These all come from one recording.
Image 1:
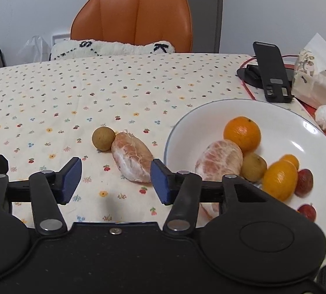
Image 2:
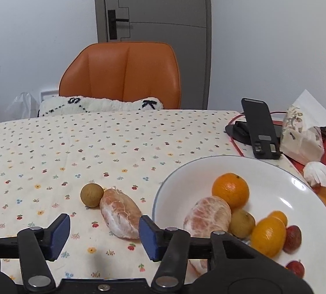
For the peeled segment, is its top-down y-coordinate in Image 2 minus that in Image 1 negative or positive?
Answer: positive
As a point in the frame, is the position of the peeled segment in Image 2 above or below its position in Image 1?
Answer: below
